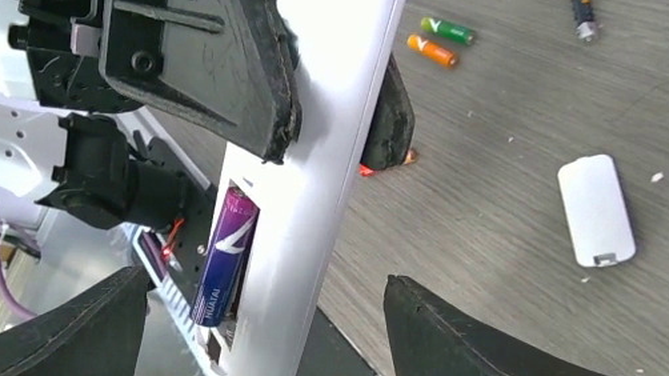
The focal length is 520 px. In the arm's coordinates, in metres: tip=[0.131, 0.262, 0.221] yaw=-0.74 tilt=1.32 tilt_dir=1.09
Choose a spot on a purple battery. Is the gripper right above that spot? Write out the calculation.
Purple battery: at (237, 219)
Spot straight below the gripper: (264, 281)
Gap right in the picture ≈ 0.005 m, after correcting for the viewing angle (in raw pixels, the point is left of the landing spot)
Gap up in the picture ≈ 0.014 m
Picture right, in the arm's axes = (cos(yaw), sin(yaw)) = (cos(-0.74), sin(-0.74)) = (0.738, -0.674)
Picture up, in the arm's axes = (-sin(yaw), cos(yaw)) = (0.674, 0.738)
Move = gap right * picture right + gap up * picture up = 0.005 * (0.738, -0.674) + 0.014 * (0.674, 0.738) = (0.013, 0.007) m
New position = tip + move = (0.131, 0.262) + (0.013, 0.007) = (0.144, 0.269) m
Length of the move = sqrt(0.013^2 + 0.007^2) = 0.015 m
Lined up (within 0.02 m)? 0.015 < 0.02, so yes
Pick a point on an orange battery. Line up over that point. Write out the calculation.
Orange battery: at (419, 44)
Spot straight below the gripper: (264, 281)
Gap right in the picture ≈ -0.040 m, after correcting for the viewing angle (in raw pixels, the point is right of the landing spot)
Gap up in the picture ≈ 0.210 m
Picture right, in the arm's axes = (cos(yaw), sin(yaw)) = (cos(-0.74), sin(-0.74)) = (0.738, -0.674)
Picture up, in the arm's axes = (-sin(yaw), cos(yaw)) = (0.674, 0.738)
Move = gap right * picture right + gap up * picture up = -0.040 * (0.738, -0.674) + 0.210 * (0.674, 0.738) = (0.112, 0.182) m
New position = tip + move = (0.131, 0.262) + (0.112, 0.182) = (0.243, 0.444) m
Length of the move = sqrt(0.112^2 + 0.182^2) = 0.214 m
Lined up before moving (within 0.02 m)? 0.214 >= 0.02, so no
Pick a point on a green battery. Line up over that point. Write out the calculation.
Green battery: at (451, 31)
Spot straight below the gripper: (264, 281)
Gap right in the picture ≈ -0.016 m, after correcting for the viewing angle (in raw pixels, the point is right of the landing spot)
Gap up in the picture ≈ 0.207 m
Picture right, in the arm's axes = (cos(yaw), sin(yaw)) = (cos(-0.74), sin(-0.74)) = (0.738, -0.674)
Picture up, in the arm's axes = (-sin(yaw), cos(yaw)) = (0.674, 0.738)
Move = gap right * picture right + gap up * picture up = -0.016 * (0.738, -0.674) + 0.207 * (0.674, 0.738) = (0.128, 0.164) m
New position = tip + move = (0.131, 0.262) + (0.128, 0.164) = (0.259, 0.426) m
Length of the move = sqrt(0.128^2 + 0.164^2) = 0.208 m
Lined up before moving (within 0.02 m)? 0.208 >= 0.02, so no
